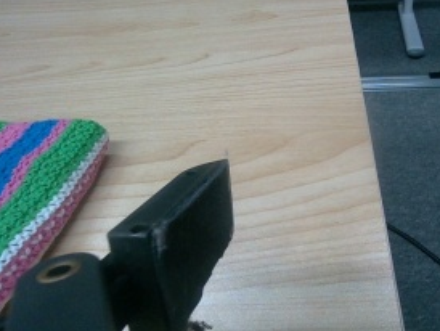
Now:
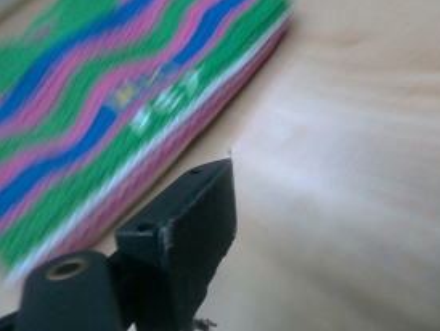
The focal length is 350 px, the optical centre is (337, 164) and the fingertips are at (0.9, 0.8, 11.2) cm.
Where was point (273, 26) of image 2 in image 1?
[90, 154]
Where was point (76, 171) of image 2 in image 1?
out of view
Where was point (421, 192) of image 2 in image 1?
[293, 262]
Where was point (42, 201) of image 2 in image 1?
out of view
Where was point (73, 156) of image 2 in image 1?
out of view
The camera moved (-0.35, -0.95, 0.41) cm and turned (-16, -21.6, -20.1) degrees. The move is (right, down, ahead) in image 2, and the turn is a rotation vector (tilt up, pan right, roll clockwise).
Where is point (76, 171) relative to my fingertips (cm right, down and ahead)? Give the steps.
Same point in image 1: out of view, so can't triangulate
Depth: about 13.6 cm
Right of the camera: about -10.3 cm
Down from the camera: about 0.2 cm
Offset = (right, down, depth) - fingertips = (-10.3, 0.2, 13.6) - (0.9, 0.8, 11.2) = (-11.2, -0.6, 2.4) cm
Between the fingers? no
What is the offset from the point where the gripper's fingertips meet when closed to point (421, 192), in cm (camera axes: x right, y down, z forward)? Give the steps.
Same point in image 1: (293, 262)
Lens distortion: small
With the camera's turn undone = (293, 262) rotated by (16, 21.6, 20.1) degrees = (411, 166)
Parallax in y = 166 - 192 = -26 px
Pixels from centre = 166 - 164 = 2 px
Depth = (focal length * move down - pixels from centre * move ahead) / parallax = (350 * (-0.95) - 2 * 0.41) / (-26) = (-332.5 - 0.82) / (-26) = -333.32 / (-26) = 12.8 cm
Right of the camera = (x - centre x) * depth / focal length = (421 - 337) * 12.8 / 350 = 3.1 cm
Down from the camera = (y - centre y) * depth / focal length = (192 - 164) * 12.8 / 350 = 1.0 cm
Offset = (right, down, depth) - fingertips = (3.1, 1.0, 12.8) - (0.9, 0.8, 11.2) = (2.2, 0.2, 1.6) cm
Between the fingers? maybe
